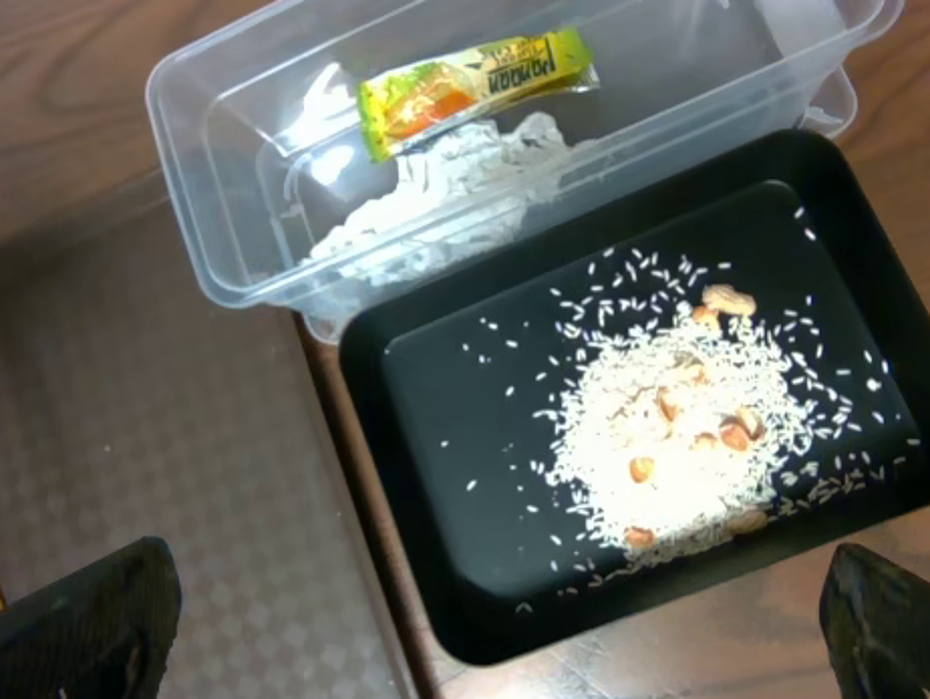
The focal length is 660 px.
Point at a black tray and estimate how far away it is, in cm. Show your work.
Position in the image: (767, 212)
Opposite edges: (388, 495), (915, 295)
Size in the image = sqrt((915 - 388)^2 + (495 - 295)^2) = 564 px
Real size: about 27.6 cm
Depth = focal length * real size / size in the image = 660 * 27.6 / 564 = 32.3 cm
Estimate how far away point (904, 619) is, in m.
0.072
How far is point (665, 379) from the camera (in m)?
0.348
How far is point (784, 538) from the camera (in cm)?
32.5
